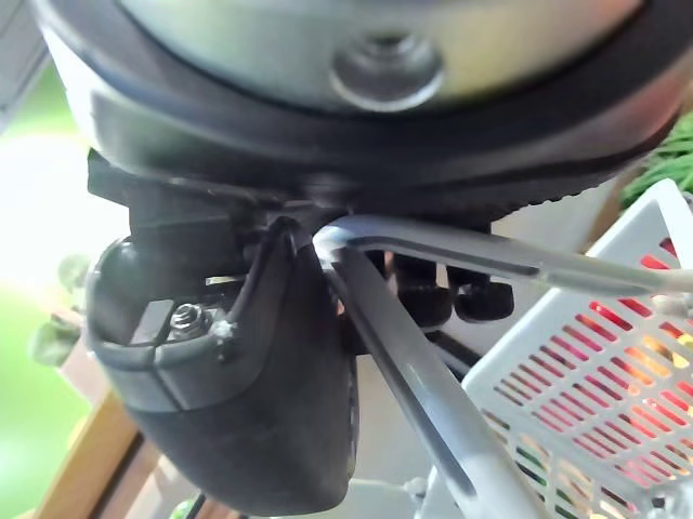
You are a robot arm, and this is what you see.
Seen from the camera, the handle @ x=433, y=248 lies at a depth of 8.4cm.
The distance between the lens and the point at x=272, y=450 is 6.3cm.
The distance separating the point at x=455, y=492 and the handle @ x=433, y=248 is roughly 5.3cm.
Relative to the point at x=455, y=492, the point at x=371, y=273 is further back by 2.1cm.
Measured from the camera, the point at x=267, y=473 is 6.6cm away.
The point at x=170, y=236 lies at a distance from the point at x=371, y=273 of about 4.7cm.
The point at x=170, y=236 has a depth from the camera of 6.1cm.
